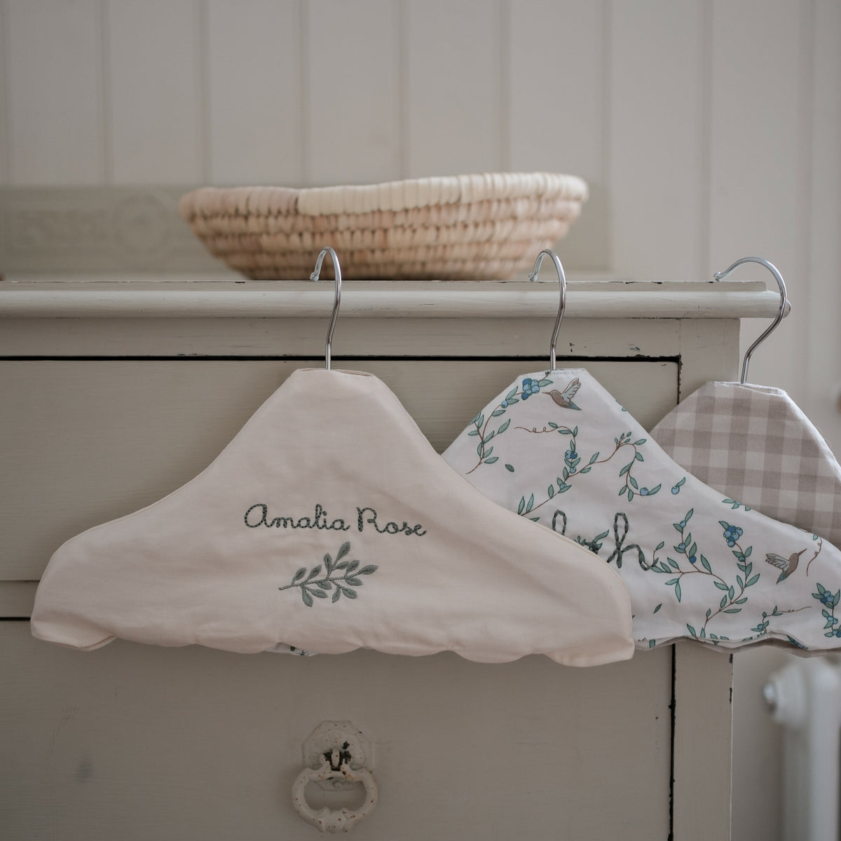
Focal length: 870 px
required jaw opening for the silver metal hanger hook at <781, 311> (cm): 5
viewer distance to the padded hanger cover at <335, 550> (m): 0.46
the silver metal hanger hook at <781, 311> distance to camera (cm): 47
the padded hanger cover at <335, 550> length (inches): 11
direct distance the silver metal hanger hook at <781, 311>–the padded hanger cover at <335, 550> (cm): 27
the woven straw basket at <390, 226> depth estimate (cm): 52
